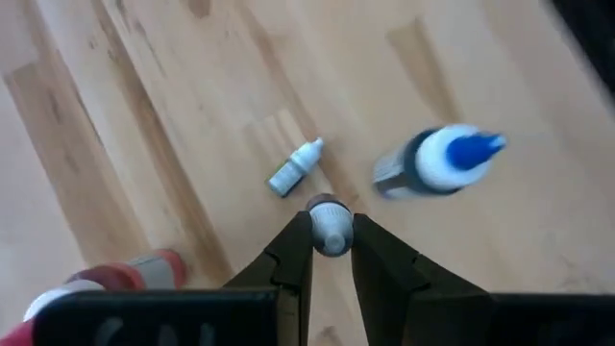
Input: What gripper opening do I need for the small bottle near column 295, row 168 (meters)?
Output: 0.017 m
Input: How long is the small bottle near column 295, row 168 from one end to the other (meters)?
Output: 0.051 m
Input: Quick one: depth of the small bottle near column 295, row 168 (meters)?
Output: 0.214 m
